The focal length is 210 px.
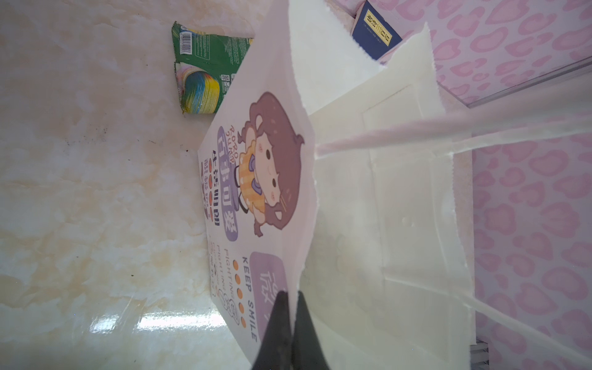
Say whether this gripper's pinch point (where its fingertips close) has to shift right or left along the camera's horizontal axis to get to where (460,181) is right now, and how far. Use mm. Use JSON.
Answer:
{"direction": "right", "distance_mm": 547}

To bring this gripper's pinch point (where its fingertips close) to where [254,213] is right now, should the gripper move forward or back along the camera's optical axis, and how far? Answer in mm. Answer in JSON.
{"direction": "forward", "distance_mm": 29}

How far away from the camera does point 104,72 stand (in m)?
0.272

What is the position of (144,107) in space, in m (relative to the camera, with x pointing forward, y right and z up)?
(0.288, -0.200, 0.100)

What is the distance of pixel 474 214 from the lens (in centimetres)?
71.7

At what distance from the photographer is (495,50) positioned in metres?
0.566

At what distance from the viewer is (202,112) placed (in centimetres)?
30.5

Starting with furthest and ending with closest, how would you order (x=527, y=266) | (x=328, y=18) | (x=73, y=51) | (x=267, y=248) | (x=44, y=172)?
1. (x=527, y=266)
2. (x=73, y=51)
3. (x=44, y=172)
4. (x=267, y=248)
5. (x=328, y=18)

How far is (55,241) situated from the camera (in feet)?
0.770

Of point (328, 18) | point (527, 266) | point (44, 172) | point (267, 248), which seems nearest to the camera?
point (328, 18)

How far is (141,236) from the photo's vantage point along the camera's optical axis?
271 millimetres

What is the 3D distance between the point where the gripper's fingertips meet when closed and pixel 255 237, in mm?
41

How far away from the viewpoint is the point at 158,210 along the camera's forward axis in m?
0.283

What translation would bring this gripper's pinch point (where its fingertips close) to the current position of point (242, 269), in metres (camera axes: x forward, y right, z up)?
(0.051, -0.031, -0.004)

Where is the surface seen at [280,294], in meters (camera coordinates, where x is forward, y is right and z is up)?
(0.089, -0.003, -0.044)

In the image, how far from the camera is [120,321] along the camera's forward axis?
25.2cm

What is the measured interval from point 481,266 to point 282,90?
2.975ft

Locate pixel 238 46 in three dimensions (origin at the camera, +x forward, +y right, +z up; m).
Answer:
(0.329, -0.079, 0.205)

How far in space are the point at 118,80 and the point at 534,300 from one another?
1036mm

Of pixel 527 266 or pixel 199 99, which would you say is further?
pixel 527 266

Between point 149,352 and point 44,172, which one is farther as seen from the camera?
point 149,352

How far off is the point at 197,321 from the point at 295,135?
31.2 centimetres

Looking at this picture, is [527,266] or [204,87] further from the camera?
[527,266]

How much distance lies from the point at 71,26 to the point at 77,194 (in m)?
0.200

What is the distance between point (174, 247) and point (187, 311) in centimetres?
8.4

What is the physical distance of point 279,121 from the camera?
91 millimetres

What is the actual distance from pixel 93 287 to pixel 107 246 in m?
0.044
